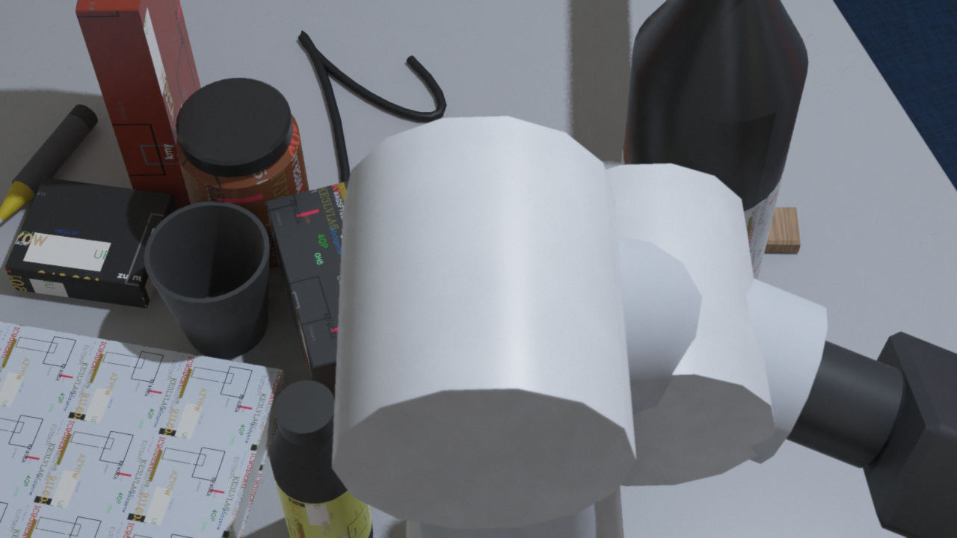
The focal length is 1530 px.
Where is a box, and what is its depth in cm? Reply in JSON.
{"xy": [87, 242], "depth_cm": 96.2}
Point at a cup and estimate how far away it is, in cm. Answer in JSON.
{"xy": [213, 267], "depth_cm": 95.0}
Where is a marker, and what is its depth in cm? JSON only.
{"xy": [48, 158], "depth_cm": 101.4}
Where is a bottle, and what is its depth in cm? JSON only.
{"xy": [310, 468], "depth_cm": 76.7}
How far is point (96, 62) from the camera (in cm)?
89.4
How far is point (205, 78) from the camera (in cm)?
107.6
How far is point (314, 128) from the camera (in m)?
1.048
